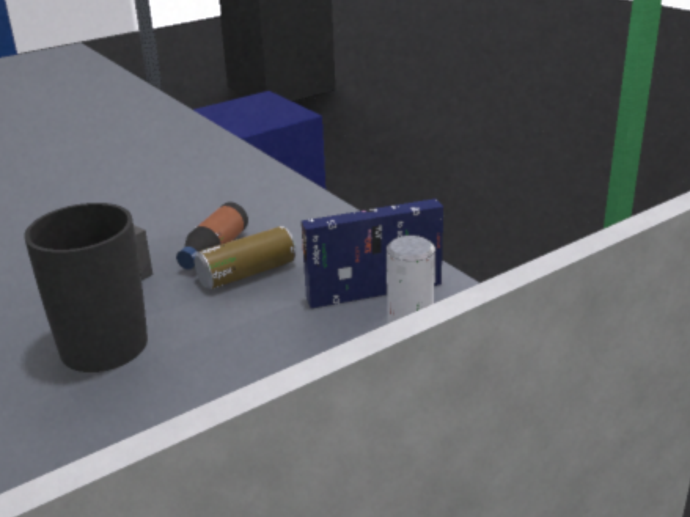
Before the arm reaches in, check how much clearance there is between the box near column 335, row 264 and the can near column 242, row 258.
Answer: 7.7 cm.
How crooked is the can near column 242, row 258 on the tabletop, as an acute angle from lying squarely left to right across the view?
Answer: 32°.
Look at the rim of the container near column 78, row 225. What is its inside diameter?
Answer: 10.9 cm.
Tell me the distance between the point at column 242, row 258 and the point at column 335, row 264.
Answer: 13.8 cm.
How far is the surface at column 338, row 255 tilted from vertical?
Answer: 0°.
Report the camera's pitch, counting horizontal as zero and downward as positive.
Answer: 30°.
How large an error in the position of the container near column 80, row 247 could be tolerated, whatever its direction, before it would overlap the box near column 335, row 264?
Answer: 20.1 cm.
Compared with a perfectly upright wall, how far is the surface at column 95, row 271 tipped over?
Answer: 1°.
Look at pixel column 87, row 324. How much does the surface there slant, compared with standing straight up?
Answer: 3°.
